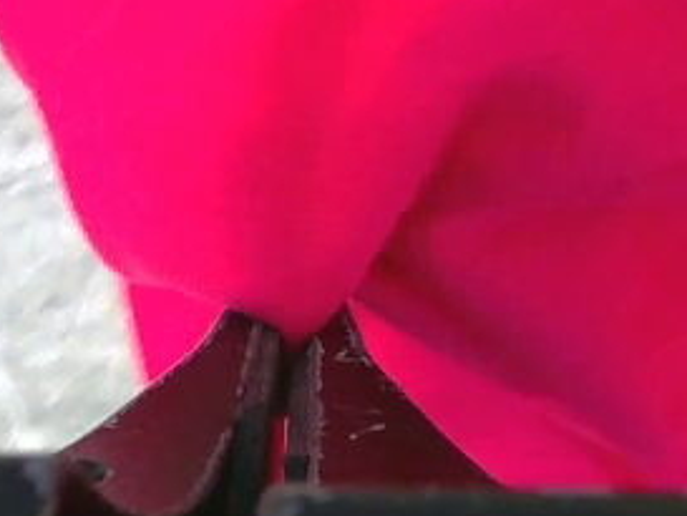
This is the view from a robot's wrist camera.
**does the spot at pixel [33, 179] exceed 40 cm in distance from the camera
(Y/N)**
N.

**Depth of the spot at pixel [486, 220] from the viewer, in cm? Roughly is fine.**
About 15 cm from the camera.

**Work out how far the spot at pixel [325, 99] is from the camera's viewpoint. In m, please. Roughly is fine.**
It's about 0.13 m away.

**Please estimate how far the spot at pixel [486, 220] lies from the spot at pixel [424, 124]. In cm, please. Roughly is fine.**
2 cm or so.

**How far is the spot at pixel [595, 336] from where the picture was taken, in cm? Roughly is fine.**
Roughly 16 cm.

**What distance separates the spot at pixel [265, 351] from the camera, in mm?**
About 110 mm.

